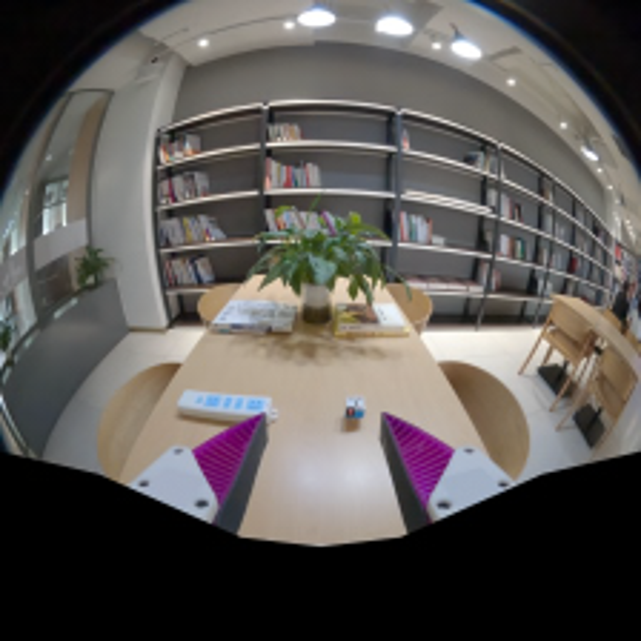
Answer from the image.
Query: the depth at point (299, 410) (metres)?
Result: Point (299, 410) sits about 0.48 m away.
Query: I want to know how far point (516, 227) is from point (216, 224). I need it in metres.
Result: Close to 3.20 m.
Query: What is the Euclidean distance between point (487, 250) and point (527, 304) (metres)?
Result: roughly 1.21 m
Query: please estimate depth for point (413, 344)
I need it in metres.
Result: 0.70 m.
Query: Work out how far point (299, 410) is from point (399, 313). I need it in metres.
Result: About 0.49 m apart.
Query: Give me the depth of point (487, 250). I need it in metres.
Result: Approximately 2.07 m.
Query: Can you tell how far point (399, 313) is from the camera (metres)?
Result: I'd estimate 0.81 m.
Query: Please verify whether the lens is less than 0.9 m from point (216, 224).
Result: no
